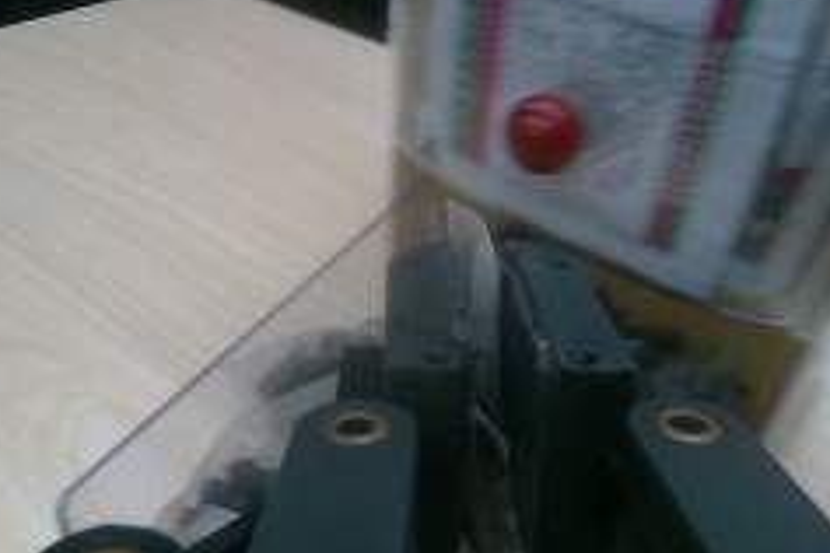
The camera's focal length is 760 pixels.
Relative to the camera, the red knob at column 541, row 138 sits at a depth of 159 mm.
